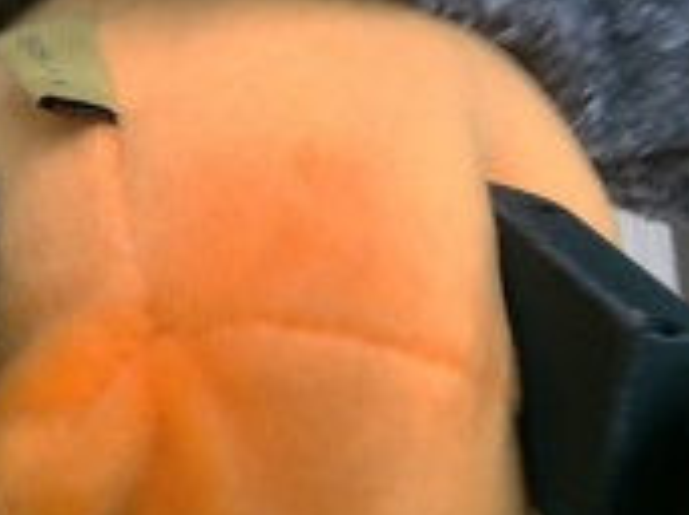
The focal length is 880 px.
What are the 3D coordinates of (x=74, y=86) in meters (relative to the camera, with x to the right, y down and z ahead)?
(-0.029, -0.018, 0.090)

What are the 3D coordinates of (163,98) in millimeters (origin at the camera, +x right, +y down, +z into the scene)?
(-19, -17, 91)

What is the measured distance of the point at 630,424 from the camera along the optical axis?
0.259ft

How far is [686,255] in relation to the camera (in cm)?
38.0

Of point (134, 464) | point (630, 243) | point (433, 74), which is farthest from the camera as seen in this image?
point (630, 243)

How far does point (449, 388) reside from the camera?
8.1cm

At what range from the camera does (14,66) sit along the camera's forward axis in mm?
93

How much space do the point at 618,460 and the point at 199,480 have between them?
3.5 cm

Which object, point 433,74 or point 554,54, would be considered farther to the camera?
point 554,54

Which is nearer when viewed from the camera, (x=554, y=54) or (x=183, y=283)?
(x=183, y=283)

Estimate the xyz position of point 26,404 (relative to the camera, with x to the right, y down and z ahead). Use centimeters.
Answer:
(-2.8, 1.3, 7.5)

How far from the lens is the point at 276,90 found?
0.302 ft

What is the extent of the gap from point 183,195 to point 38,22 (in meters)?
0.044

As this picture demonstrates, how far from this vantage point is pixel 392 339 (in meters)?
0.081

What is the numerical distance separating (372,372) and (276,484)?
13 mm

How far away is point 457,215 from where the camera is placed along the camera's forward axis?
0.090 m

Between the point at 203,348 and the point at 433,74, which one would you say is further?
the point at 433,74

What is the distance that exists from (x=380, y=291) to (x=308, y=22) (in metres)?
0.036

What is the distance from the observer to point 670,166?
180mm

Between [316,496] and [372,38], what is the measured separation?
0.052m

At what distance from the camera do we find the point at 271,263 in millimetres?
82

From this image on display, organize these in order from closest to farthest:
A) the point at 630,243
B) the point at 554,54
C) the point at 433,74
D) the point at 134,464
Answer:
1. the point at 134,464
2. the point at 433,74
3. the point at 554,54
4. the point at 630,243
